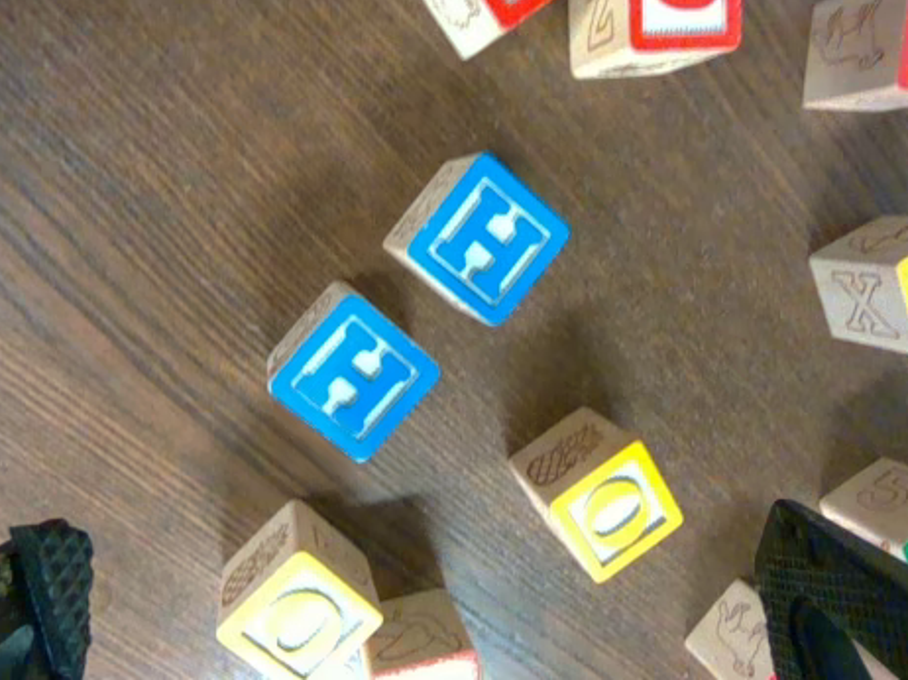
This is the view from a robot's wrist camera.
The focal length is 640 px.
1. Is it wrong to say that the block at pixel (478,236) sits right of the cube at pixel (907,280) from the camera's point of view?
yes
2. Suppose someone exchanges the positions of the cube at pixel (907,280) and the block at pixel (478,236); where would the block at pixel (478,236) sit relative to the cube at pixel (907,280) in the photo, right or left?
right
